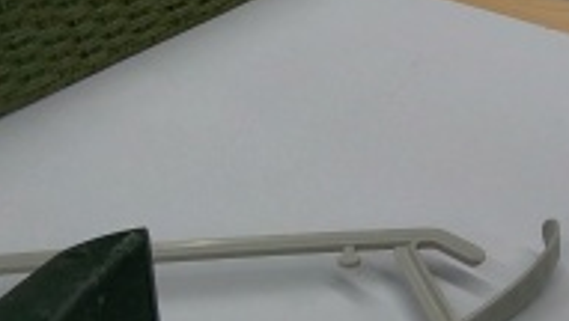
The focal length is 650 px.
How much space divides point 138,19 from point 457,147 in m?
0.267

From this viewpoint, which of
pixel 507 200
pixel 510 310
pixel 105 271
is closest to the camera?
pixel 105 271

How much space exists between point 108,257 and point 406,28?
1.425 feet

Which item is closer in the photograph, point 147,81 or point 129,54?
point 147,81

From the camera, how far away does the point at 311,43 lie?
1.615 feet

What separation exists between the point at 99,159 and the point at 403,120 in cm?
18.3

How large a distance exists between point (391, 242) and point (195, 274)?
0.314 feet

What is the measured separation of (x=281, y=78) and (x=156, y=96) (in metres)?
0.084

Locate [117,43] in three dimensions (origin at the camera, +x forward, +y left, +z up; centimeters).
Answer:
(50.2, 11.8, 8.4)

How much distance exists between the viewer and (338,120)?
1.324ft

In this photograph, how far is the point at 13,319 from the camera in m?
0.072

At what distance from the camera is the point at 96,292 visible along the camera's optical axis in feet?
0.258

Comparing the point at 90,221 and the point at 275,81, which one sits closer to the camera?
the point at 90,221

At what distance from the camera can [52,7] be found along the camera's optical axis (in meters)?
0.465

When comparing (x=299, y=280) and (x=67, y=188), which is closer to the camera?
(x=299, y=280)

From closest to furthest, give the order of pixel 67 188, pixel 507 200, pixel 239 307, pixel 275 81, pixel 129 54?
pixel 239 307
pixel 507 200
pixel 67 188
pixel 275 81
pixel 129 54

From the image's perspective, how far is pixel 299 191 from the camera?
35.2cm

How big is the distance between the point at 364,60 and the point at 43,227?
0.759 ft

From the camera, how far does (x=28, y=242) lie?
356mm

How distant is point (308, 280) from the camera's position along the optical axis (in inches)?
11.75

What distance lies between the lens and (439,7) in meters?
0.510

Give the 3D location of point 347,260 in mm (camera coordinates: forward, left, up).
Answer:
(284, -28, -44)

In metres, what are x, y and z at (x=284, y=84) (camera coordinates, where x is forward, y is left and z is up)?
(0.447, -0.002, 0.050)
